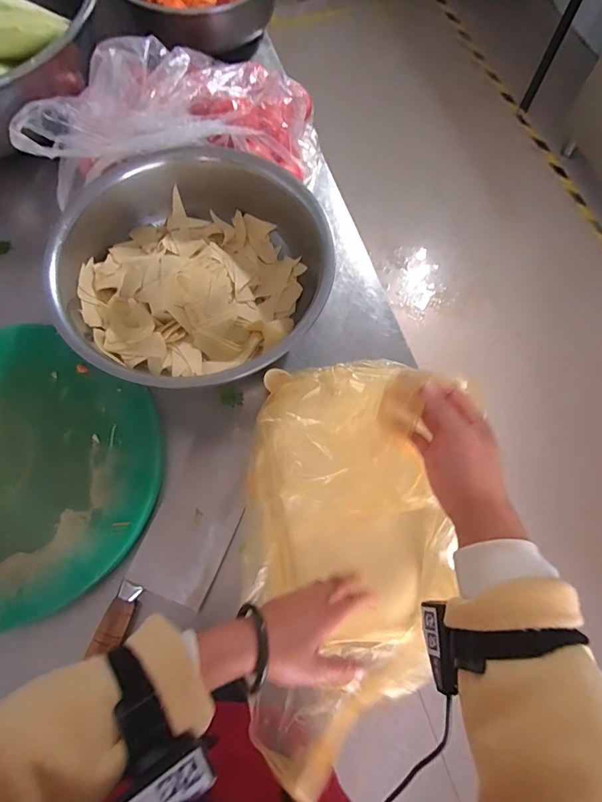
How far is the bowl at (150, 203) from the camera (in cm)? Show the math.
Opposite edges: (45, 268), (335, 268)
Real size ≈ 43.0 cm
Apparent size = 335 - 45 = 290 px
Focal length ≈ 440 px
Distance = focal length · real size / apparent size = 440 · 43.0 / 290 = 65.2 cm
